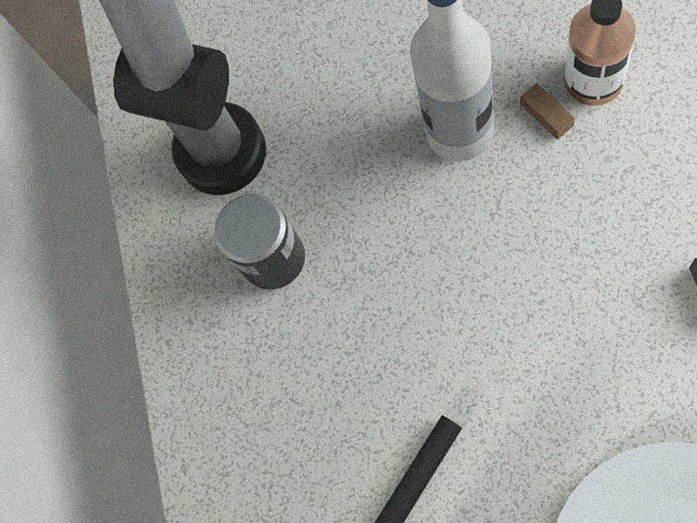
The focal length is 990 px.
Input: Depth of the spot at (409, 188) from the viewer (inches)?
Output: 43.5 inches
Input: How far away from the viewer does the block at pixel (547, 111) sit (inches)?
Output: 42.6 inches
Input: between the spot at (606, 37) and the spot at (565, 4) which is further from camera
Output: the spot at (565, 4)
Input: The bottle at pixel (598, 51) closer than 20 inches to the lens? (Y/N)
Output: N
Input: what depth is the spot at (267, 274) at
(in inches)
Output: 40.8 inches
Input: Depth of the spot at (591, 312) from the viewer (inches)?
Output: 40.7 inches
